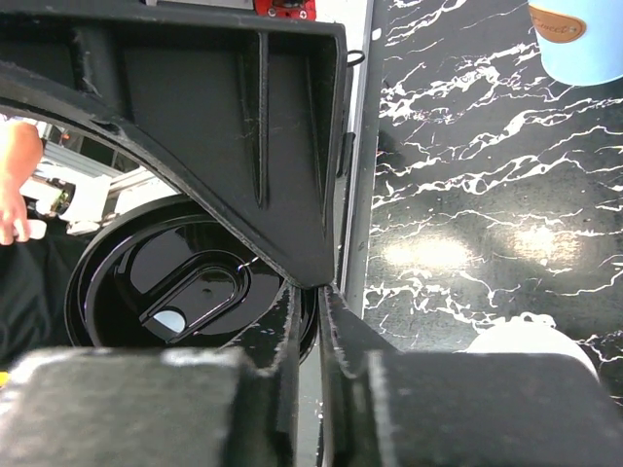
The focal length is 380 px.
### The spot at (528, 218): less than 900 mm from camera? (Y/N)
Y

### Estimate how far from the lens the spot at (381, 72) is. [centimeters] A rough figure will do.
Depth: 57 cm.

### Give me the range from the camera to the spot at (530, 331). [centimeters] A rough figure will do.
The spot at (530, 331) sits about 27 cm away.

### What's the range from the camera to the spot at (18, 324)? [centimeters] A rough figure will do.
Approximately 85 cm.

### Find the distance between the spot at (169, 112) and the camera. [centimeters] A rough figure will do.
10 cm from the camera.

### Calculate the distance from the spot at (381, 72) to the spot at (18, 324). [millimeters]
That's roughly 933 mm.

